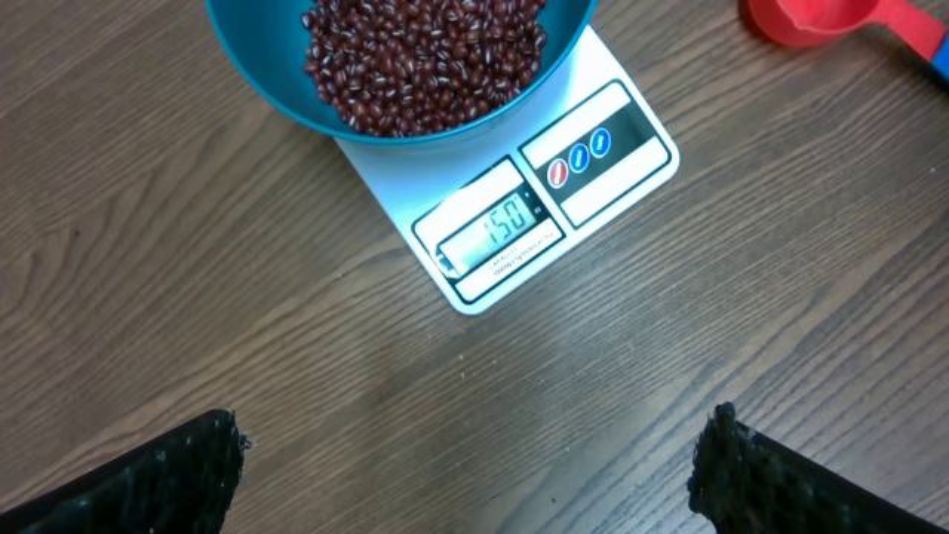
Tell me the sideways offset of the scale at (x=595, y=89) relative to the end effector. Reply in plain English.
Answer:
65 mm right, roughly.
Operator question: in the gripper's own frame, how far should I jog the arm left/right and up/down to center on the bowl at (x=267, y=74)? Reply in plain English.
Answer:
It's 92 mm left and 56 mm up.
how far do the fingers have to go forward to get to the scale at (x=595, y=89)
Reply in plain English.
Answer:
210 mm ahead.
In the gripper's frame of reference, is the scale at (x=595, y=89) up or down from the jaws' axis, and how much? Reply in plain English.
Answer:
Jog 44 mm up.
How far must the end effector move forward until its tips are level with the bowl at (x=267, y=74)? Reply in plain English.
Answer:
Approx. 157 mm.
